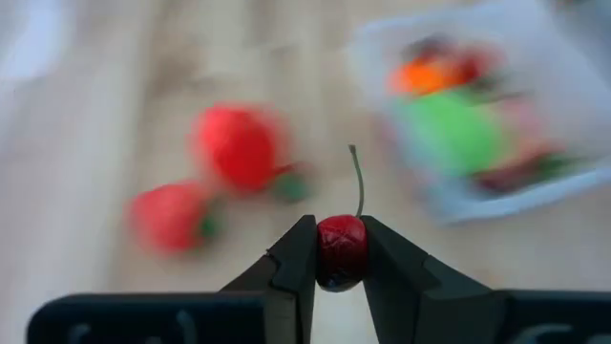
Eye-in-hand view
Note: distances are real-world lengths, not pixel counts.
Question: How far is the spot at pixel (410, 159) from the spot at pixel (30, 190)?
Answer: 282 mm.

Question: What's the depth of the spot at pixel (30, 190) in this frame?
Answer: 215 mm.

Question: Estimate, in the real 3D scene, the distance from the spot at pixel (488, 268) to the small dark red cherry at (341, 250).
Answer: 170 mm.

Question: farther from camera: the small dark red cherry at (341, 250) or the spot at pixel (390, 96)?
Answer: The spot at pixel (390, 96).

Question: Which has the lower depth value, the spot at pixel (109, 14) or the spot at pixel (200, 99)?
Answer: The spot at pixel (200, 99).

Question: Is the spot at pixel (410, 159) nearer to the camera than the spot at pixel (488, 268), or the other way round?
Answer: The spot at pixel (488, 268).

